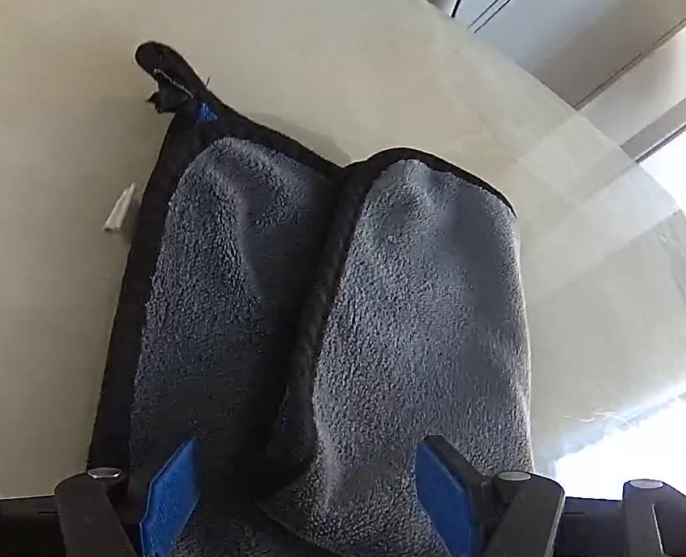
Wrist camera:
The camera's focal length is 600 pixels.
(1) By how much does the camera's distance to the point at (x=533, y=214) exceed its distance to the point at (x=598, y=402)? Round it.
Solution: 5 centimetres more distance.
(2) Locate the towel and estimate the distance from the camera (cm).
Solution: (x=331, y=342), 18 centimetres
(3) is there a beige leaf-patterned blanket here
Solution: No
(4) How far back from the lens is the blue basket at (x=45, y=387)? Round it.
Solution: I don't see any blue basket in this image.
